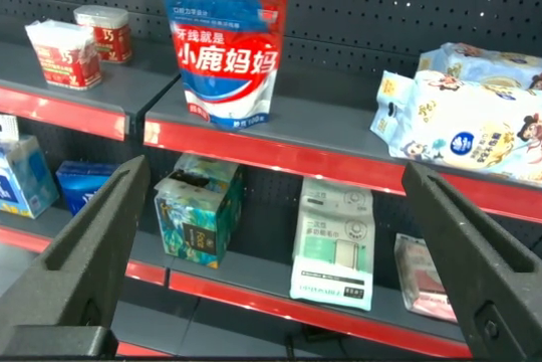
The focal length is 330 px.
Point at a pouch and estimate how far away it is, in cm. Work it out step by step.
Location: (224, 60)
Opposite edges: (178, 64), (278, 64)
Size in the image = 278 − 178 = 100 px
True size ≈ 13.6 cm
Depth = focal length × true size ÷ size in the image = 330 × 13.6 ÷ 100 = 44.9 cm
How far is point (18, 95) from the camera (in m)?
0.506
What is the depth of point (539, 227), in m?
0.786
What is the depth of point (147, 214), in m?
0.853
